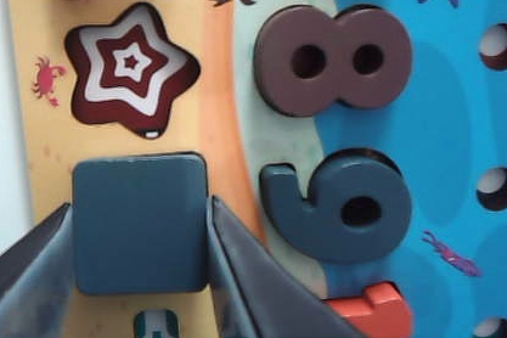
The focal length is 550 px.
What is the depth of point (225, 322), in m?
0.097
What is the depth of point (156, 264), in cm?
12.7
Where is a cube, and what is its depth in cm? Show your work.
Location: (139, 224)
Edge pixels: (139, 156), (141, 294)
Apparent size = √((141 - 139)² + (294 - 156)²) = 138 px
Actual size ≈ 3.2 cm
Depth = focal length × actual size / apparent size = 550 × 3.2 / 138 = 12.8 cm
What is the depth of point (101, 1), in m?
0.135
